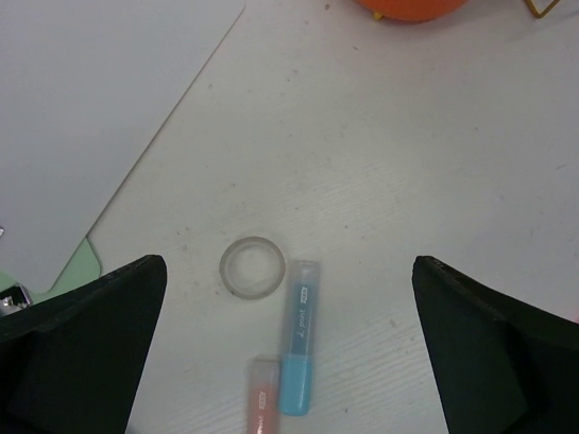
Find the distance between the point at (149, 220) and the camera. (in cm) 34.7 cm
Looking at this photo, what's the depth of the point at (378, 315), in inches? 13.2 in
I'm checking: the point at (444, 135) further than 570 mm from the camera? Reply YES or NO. NO
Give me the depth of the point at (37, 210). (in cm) 34.5 cm
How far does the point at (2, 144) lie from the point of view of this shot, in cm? 35.4 cm
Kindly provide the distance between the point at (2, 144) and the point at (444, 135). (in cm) 37.7 cm
